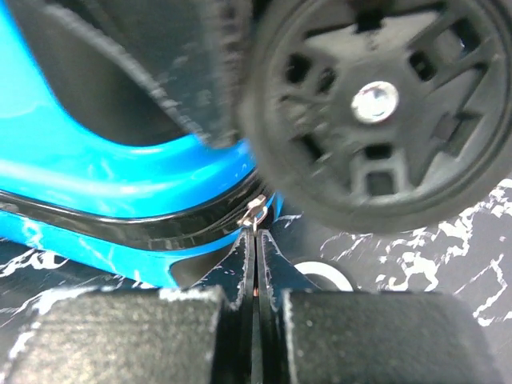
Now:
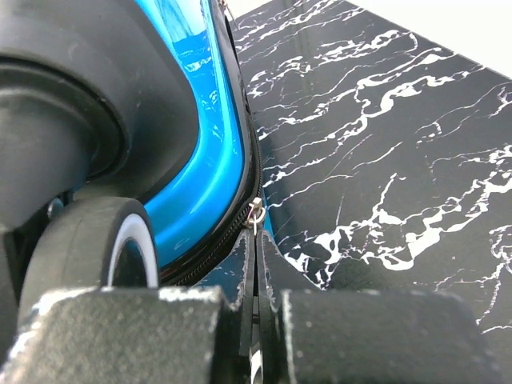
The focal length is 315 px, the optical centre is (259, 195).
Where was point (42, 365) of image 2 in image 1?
on the gripper
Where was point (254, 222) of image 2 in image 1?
moved
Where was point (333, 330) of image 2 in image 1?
on the gripper
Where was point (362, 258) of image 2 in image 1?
[492, 211]
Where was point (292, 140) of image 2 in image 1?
hidden
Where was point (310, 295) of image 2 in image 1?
on the gripper
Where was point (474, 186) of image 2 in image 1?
out of view
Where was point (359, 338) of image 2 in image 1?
on the gripper
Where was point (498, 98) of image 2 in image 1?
out of view
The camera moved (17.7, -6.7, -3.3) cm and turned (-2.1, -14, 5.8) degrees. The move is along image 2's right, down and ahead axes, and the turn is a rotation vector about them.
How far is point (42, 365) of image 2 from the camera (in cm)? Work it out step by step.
In image 1: it moves with the camera, so can't triangulate
Estimated depth ≈ 3.0 cm
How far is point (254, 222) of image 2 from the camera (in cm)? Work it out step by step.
In image 1: it moved, so can't triangulate
Estimated depth ≈ 13.9 cm
